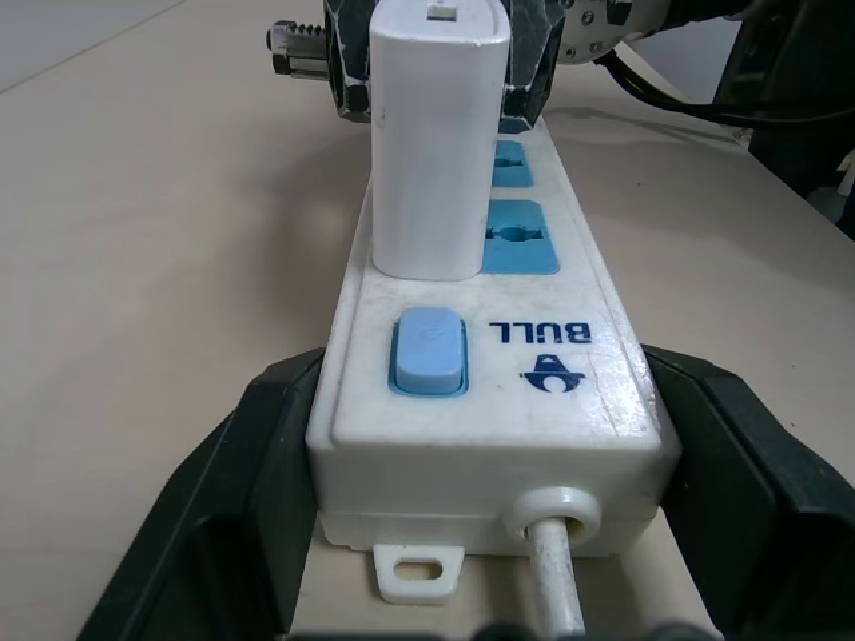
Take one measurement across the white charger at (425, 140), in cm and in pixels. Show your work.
Physical size ≈ 2.1 cm
Opposite edges: (372, 140), (496, 140)
Size in pixels = 496 - 372 = 124 px
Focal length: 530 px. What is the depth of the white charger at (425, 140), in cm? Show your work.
Depth = focal length * physical size / size in pixels = 530 * 2.1 / 124 = 9.0 cm
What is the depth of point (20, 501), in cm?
10.0
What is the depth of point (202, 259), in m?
0.16
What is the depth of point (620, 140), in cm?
26.1
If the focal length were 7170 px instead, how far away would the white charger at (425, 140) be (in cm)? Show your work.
Depth = focal length * physical size / size in pixels = 7170 * 2.1 / 124 = 121.4 cm
